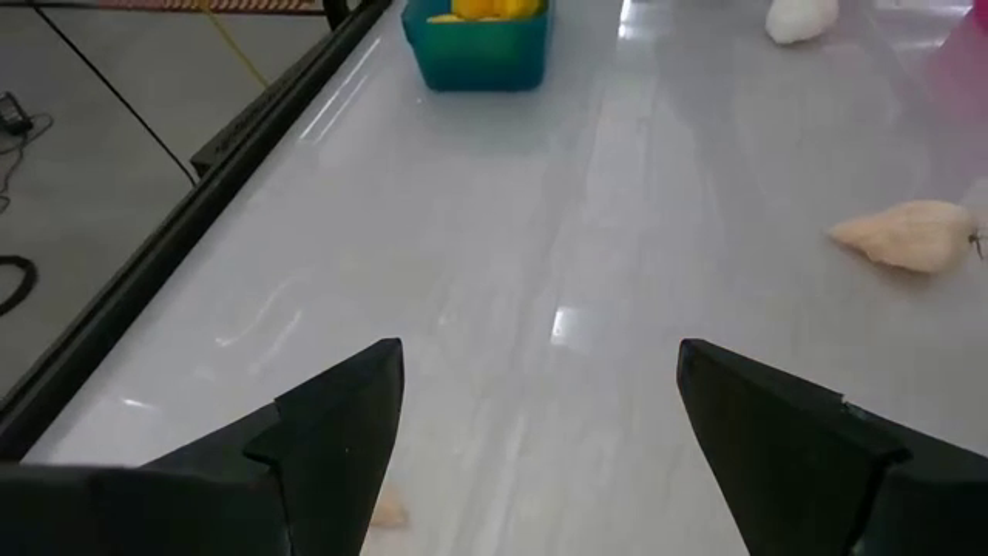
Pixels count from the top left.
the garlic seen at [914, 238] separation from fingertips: 27.9 centimetres.
